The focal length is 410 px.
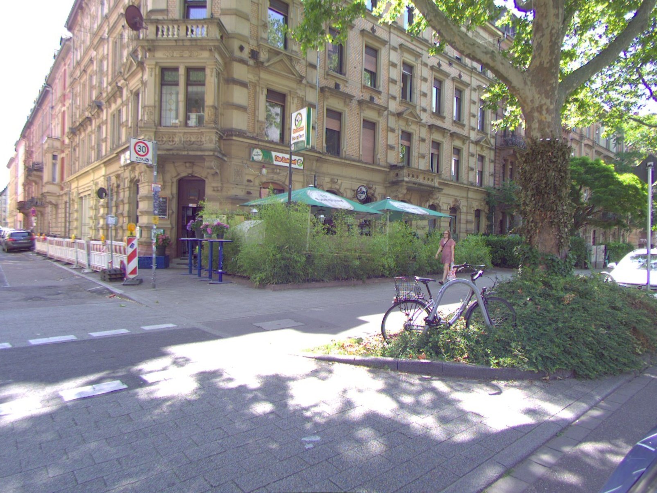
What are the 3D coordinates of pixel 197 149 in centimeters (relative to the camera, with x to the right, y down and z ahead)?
(-474, -339, 1467)

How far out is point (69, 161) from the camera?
30.2 meters

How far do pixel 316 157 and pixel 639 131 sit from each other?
133 feet

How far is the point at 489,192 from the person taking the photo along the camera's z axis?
96.5 feet

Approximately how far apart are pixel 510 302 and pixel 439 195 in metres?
19.9

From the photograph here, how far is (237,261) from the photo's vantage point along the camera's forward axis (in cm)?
1080

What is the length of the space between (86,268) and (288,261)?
831cm

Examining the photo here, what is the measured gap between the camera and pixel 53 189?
33736 millimetres

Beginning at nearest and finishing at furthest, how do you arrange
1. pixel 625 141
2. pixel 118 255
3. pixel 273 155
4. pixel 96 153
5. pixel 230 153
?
1. pixel 118 255
2. pixel 230 153
3. pixel 273 155
4. pixel 96 153
5. pixel 625 141

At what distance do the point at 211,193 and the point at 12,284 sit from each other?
23.1 feet

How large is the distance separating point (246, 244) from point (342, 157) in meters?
9.55

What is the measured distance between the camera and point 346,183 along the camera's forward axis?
2017 cm

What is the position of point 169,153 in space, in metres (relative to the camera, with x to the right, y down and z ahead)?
(-5.82, -3.26, 14.77)

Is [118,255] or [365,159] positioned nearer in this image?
[118,255]

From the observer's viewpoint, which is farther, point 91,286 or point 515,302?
point 91,286

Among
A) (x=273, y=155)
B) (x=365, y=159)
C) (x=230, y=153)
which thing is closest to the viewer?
(x=230, y=153)

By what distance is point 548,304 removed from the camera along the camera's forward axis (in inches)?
225

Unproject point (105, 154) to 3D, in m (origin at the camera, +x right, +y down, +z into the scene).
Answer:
(-11.52, -4.59, 20.86)

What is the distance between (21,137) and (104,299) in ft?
223

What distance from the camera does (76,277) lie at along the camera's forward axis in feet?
42.7

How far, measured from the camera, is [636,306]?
6.27 meters

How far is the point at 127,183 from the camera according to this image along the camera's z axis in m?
18.4

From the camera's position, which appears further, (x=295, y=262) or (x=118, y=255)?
(x=118, y=255)
